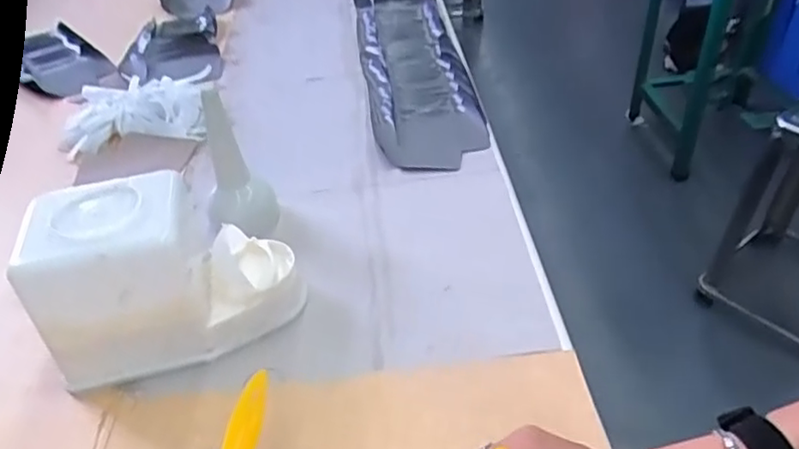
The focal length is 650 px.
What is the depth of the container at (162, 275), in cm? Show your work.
Edge pixels: (24, 309), (287, 245)
Real size ≈ 27.6 cm
Size in the image = sqrt((287 - 24)^2 + (309 - 245)^2) = 271 px
Distance = focal length * real size / size in the image = 650 * 27.6 / 271 = 66.2 cm
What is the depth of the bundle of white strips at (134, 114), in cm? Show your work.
Edge pixels: (63, 126), (202, 105)
Real size ≈ 23.4 cm
Size in the image = sqrt((202 - 63)^2 + (126 - 105)^2) = 141 px
Distance = focal length * real size / size in the image = 650 * 23.4 / 141 = 107.9 cm
